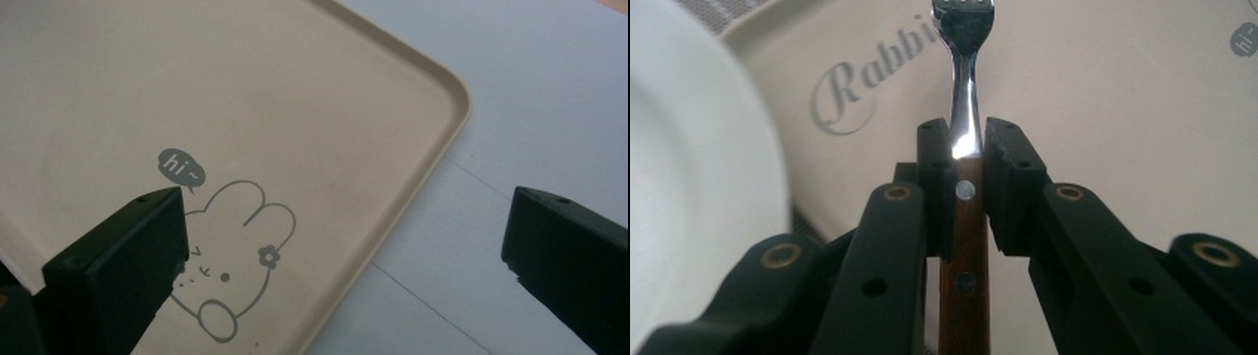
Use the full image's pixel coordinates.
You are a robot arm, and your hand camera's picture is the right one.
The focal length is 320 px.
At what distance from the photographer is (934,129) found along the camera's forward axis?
4.11 inches

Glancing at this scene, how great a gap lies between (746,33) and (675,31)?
0.105 feet

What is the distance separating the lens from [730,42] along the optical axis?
14.1cm

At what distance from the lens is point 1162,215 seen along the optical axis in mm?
167

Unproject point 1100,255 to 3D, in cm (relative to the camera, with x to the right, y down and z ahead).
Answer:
(2.9, 1.5, 6.0)

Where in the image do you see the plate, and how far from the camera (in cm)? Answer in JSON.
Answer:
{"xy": [695, 184], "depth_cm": 11.1}

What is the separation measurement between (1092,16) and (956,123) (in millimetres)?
134

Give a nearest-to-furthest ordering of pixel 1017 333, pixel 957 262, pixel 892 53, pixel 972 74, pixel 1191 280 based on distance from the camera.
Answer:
pixel 1191 280 < pixel 957 262 < pixel 972 74 < pixel 1017 333 < pixel 892 53

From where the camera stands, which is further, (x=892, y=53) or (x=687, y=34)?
(x=892, y=53)

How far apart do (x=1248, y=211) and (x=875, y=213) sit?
0.21m

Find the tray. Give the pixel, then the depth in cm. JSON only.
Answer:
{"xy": [1110, 111], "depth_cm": 17.6}

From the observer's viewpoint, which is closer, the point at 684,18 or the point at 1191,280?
the point at 1191,280

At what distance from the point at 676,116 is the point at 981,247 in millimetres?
117

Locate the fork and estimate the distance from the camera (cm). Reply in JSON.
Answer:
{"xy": [966, 89], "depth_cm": 11.6}

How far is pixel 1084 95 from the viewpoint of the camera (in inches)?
6.88

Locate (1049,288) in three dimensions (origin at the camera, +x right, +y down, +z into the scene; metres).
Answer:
(0.025, 0.026, 0.077)

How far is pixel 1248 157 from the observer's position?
0.19 metres

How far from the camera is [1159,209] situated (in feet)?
0.55

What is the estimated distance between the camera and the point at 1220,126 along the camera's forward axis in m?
0.19

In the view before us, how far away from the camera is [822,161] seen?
0.14 meters
